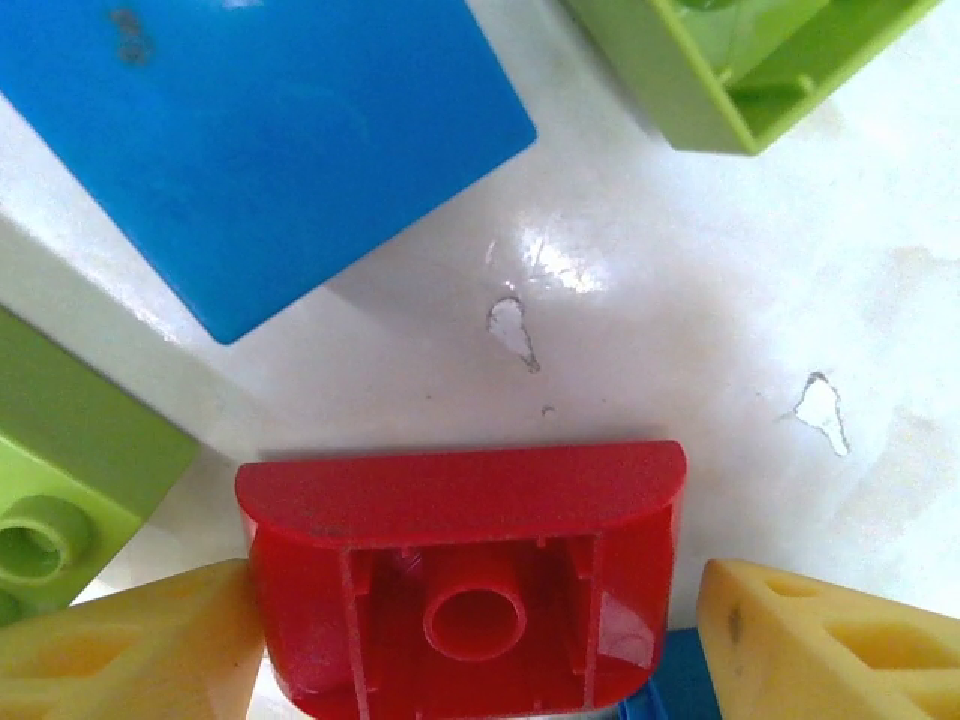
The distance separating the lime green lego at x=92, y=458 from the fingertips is 2.3 inches.
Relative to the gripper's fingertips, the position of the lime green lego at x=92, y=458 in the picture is higher.
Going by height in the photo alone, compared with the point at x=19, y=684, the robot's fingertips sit higher.
